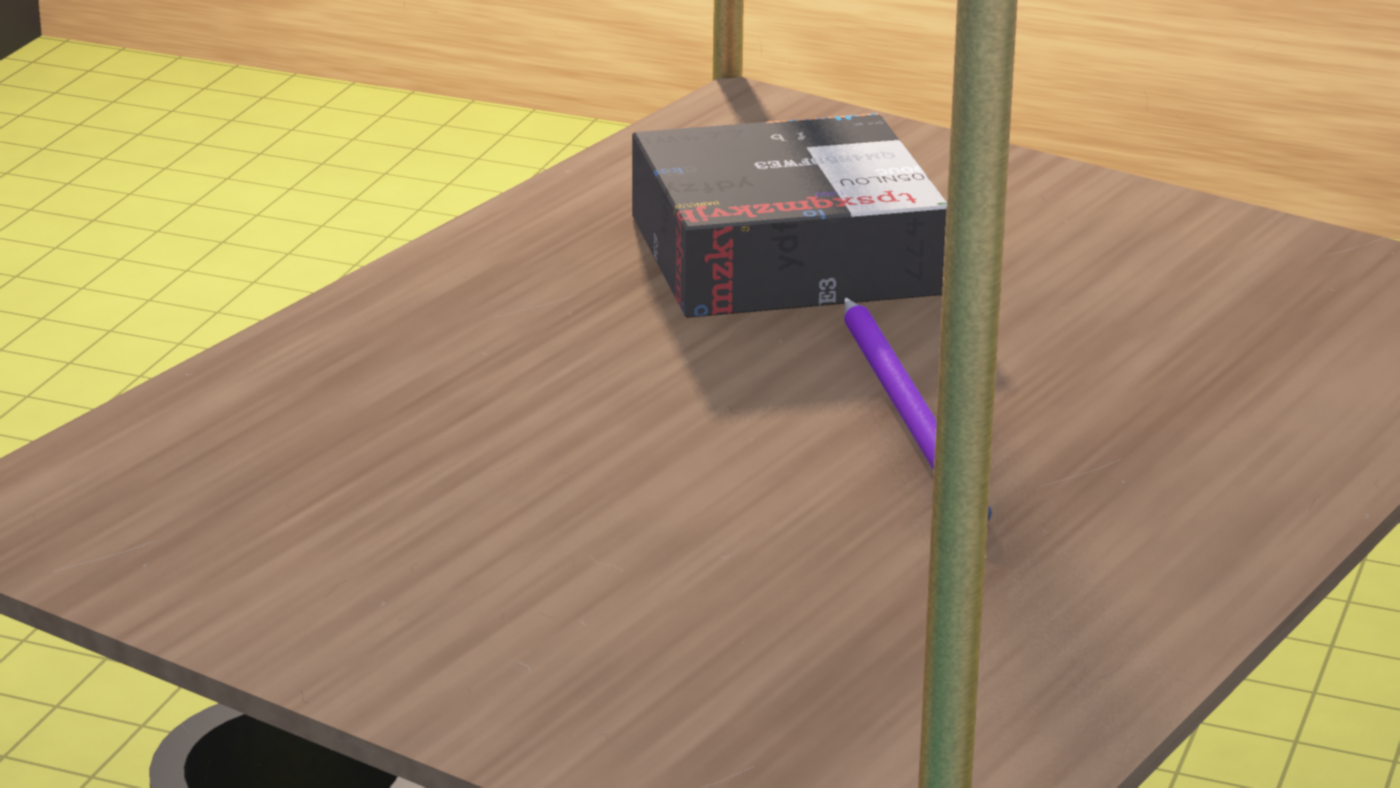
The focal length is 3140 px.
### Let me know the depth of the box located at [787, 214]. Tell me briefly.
88.2 centimetres, roughly.

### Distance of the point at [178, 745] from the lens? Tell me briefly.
Maybe 110.4 centimetres.

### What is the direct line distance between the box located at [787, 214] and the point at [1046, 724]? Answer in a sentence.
It comes to 22.7 centimetres.

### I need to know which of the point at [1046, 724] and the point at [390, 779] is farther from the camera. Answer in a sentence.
The point at [390, 779], it's more distant.

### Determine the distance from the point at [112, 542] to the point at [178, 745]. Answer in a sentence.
My estimate is 34.9 centimetres.

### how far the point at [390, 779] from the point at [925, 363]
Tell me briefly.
Roughly 34.6 centimetres in a straight line.

